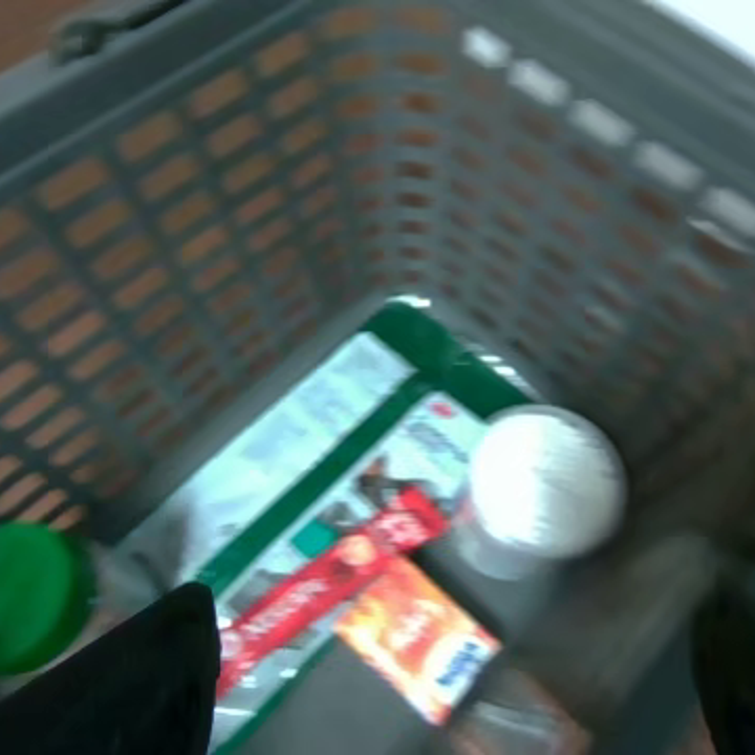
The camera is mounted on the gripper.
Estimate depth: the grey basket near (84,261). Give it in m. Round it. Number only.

0.29

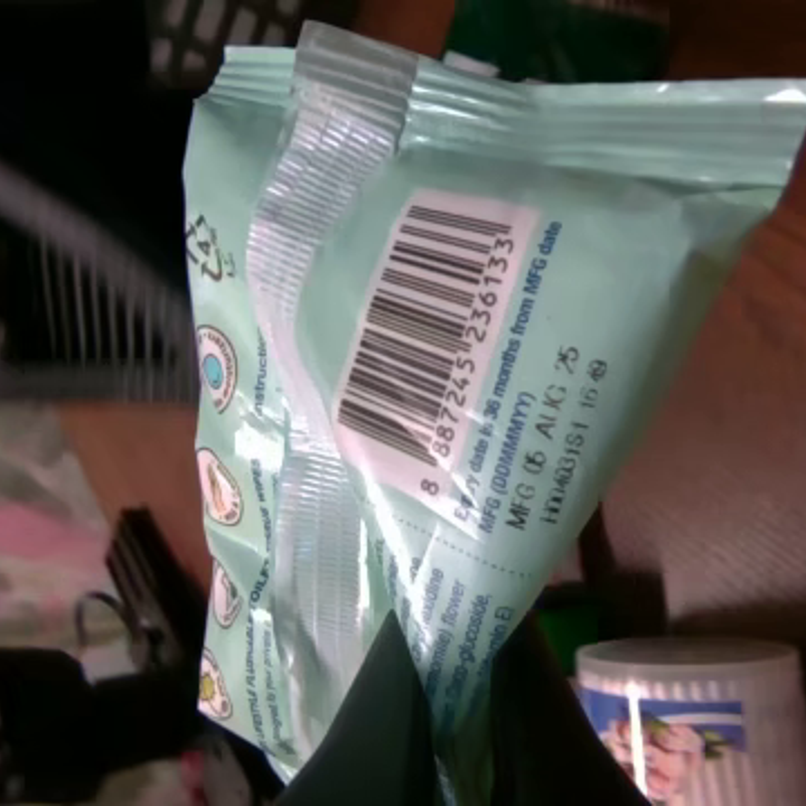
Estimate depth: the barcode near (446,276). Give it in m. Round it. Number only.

0.08

